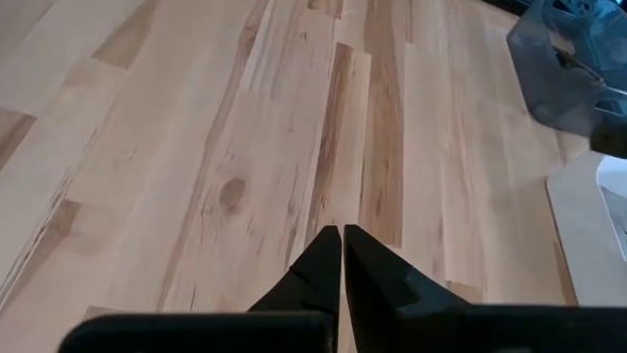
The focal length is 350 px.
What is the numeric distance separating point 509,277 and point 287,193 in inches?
8.90

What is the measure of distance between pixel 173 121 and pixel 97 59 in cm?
8.7

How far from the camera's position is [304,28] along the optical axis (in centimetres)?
39.5

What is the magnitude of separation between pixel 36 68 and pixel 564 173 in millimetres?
517

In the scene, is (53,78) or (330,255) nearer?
(330,255)

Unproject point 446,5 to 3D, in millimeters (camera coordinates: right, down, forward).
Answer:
(197, -254, 515)

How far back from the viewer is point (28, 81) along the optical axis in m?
0.27

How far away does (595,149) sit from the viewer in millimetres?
245

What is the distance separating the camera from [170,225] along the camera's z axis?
25.3cm

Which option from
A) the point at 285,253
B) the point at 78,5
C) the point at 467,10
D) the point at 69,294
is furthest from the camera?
the point at 467,10

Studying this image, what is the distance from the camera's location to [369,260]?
0.08 meters

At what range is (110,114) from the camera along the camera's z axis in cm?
27.6

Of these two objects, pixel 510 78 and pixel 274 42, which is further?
pixel 510 78

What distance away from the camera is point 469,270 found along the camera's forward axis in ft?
1.04

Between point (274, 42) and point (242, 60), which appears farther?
point (274, 42)

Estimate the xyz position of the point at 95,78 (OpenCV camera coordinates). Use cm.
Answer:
(-18.3, -8.2, 28.7)

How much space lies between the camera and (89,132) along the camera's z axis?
26.4cm

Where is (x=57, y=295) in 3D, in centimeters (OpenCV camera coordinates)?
(-16.1, 7.5, 21.2)

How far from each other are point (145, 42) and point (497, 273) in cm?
39.4

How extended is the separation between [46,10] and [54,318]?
26.4 cm

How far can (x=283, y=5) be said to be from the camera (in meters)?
0.40

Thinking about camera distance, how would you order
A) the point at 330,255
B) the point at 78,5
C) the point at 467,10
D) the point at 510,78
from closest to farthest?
1. the point at 330,255
2. the point at 78,5
3. the point at 510,78
4. the point at 467,10

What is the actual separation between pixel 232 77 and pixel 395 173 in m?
0.18
